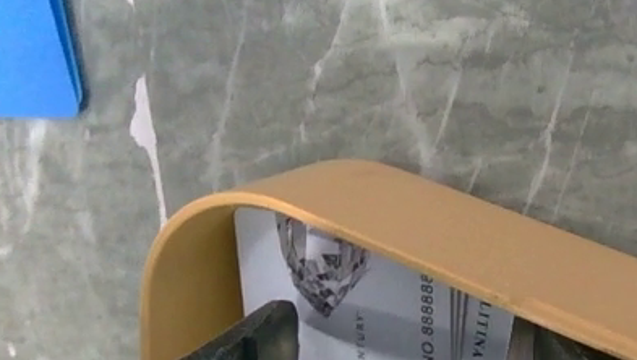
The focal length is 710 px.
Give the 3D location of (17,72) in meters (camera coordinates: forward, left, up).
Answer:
(0.239, 0.091, 0.033)

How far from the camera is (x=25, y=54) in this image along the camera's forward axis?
0.23m

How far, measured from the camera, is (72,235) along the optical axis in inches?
9.88

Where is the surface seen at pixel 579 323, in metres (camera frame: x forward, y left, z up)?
(0.104, -0.041, -0.022)

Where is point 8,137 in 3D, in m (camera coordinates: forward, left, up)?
(0.258, 0.102, 0.014)

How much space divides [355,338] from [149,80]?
4.01 inches

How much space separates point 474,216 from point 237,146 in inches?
3.09

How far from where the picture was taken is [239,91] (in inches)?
7.47

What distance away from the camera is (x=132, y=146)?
8.70 inches

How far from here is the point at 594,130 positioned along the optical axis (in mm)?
134

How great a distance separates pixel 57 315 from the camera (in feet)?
0.89

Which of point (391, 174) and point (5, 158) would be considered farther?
point (5, 158)

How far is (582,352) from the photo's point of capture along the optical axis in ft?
0.34

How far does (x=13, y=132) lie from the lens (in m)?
0.26

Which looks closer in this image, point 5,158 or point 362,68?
point 362,68

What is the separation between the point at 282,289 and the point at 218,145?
5.7 centimetres

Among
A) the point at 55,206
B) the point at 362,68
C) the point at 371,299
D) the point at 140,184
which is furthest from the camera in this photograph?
the point at 55,206

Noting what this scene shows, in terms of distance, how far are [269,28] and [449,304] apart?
85 millimetres

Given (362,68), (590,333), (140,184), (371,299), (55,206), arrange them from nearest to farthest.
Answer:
1. (590,333)
2. (371,299)
3. (362,68)
4. (140,184)
5. (55,206)

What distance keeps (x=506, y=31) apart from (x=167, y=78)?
0.10m

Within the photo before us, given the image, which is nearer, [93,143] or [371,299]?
[371,299]

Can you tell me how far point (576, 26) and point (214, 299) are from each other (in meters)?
0.10

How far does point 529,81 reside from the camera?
0.14 meters
